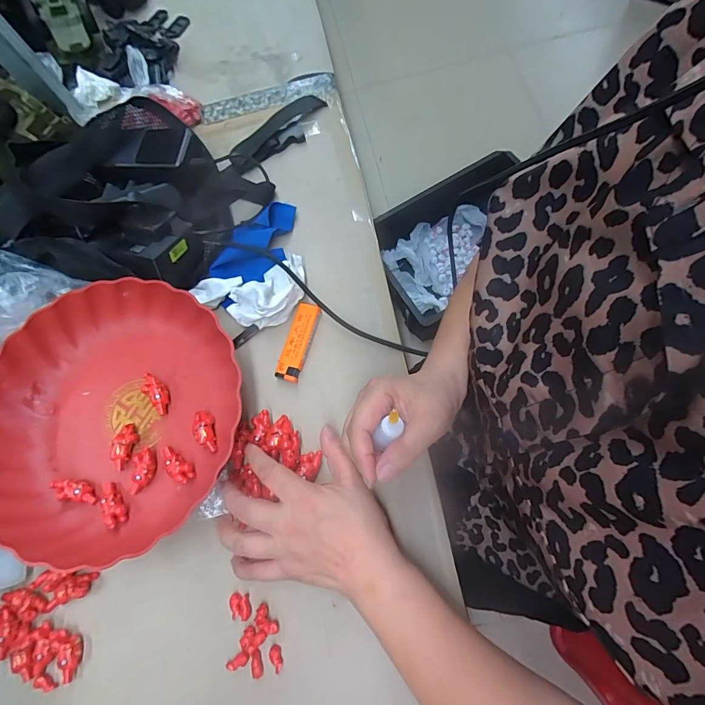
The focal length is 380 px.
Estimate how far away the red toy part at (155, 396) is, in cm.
36.9
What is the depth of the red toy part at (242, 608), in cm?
31.0
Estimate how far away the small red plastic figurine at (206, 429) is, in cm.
35.2
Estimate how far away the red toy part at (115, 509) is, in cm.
34.1
